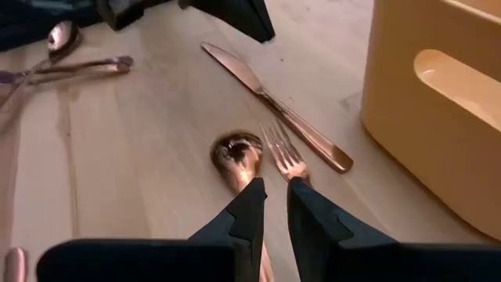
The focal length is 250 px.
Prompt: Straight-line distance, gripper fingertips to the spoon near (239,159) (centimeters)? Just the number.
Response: 9.6

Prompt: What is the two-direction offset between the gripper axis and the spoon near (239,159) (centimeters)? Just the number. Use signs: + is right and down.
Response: -2.1, 2.8

